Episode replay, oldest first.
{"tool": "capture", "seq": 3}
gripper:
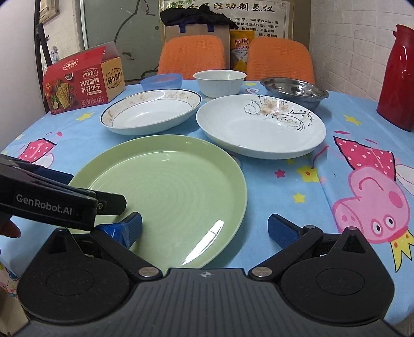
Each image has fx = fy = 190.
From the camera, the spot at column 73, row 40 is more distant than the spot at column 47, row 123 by 83.6cm.
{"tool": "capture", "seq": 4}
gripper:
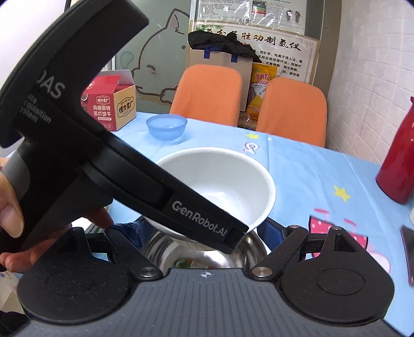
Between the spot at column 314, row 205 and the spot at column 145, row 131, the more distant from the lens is the spot at column 145, row 131.
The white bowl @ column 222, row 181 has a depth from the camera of 16.8cm.
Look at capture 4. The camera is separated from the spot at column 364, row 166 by 47.2cm.
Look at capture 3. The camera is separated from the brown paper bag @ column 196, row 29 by 100.1cm.
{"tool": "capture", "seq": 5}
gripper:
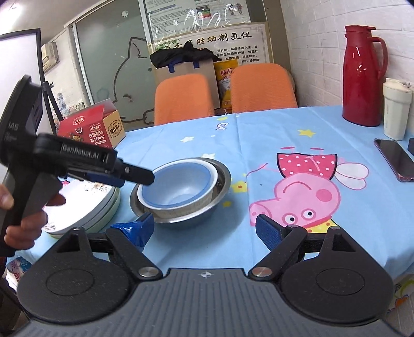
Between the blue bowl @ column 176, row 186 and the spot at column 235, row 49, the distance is 139.3cm.
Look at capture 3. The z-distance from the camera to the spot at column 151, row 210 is 16.9cm.
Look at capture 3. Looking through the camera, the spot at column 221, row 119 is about 28.9cm away.
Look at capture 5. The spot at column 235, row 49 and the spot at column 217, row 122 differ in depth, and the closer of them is the spot at column 217, row 122.
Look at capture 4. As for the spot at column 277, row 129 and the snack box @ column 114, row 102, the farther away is the spot at column 277, row 129.
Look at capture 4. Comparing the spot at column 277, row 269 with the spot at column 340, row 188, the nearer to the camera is the spot at column 277, row 269.
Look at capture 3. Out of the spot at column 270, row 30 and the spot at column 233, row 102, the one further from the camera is the spot at column 270, row 30.
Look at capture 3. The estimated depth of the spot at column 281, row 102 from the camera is 30.6cm.
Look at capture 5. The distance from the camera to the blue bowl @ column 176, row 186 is 30.0cm.
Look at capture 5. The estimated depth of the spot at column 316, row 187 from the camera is 26.7cm.
